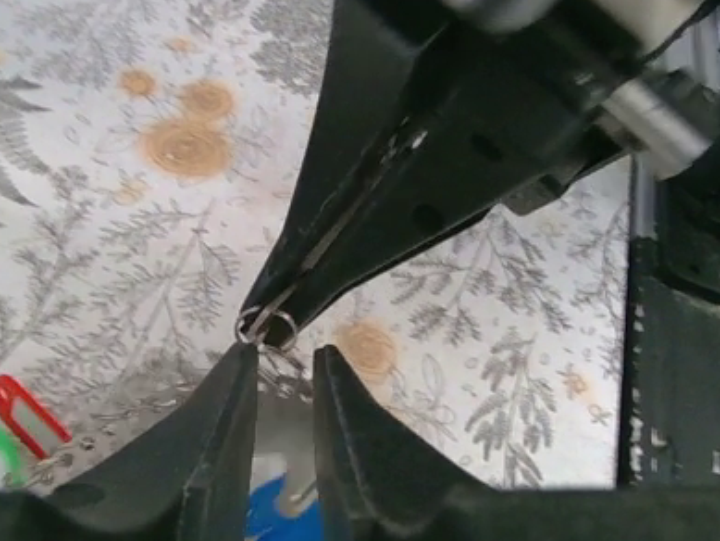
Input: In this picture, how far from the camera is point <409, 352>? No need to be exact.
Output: roughly 316 millimetres
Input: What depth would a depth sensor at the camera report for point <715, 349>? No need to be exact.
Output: roughly 362 millimetres
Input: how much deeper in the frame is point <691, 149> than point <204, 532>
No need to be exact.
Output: roughly 65 millimetres
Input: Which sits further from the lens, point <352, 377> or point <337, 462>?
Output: point <352, 377>
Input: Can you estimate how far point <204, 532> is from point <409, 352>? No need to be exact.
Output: roughly 255 millimetres
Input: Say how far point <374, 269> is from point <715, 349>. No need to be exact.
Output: roughly 250 millimetres
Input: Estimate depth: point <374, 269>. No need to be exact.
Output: roughly 180 millimetres
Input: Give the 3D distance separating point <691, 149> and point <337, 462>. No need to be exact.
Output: roughly 85 millimetres
